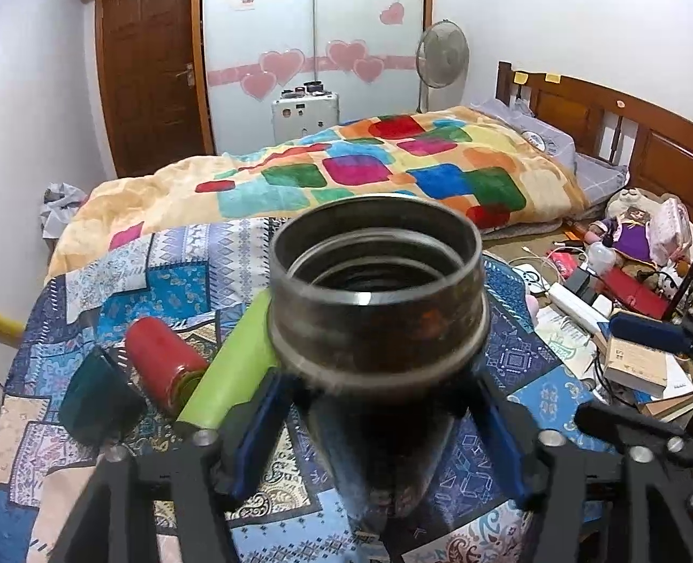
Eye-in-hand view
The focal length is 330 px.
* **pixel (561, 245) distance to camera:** 29.8 in.
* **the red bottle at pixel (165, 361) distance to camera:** 9.7 in.
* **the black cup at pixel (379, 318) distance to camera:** 2.3 in.
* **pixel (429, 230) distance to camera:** 3.6 in.
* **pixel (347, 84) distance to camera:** 73.0 in.
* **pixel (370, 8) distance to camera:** 61.5 in.
